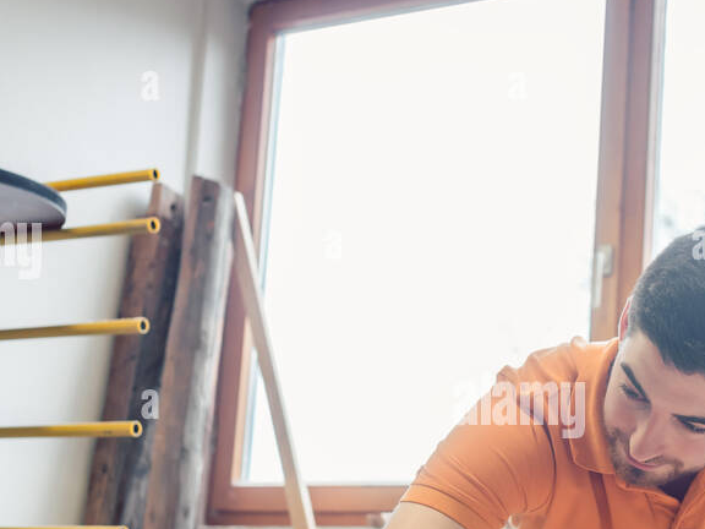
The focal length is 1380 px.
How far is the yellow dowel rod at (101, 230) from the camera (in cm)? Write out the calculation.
Edges: (41, 237), (161, 224)
Physical size ≈ 26.2 cm
Size in pixels = √((161 − 41)² + (237 − 224)²) = 121 px
Depth = focal length × physical size / size in pixels = 1380 × 26.2 / 121 = 298.8 cm
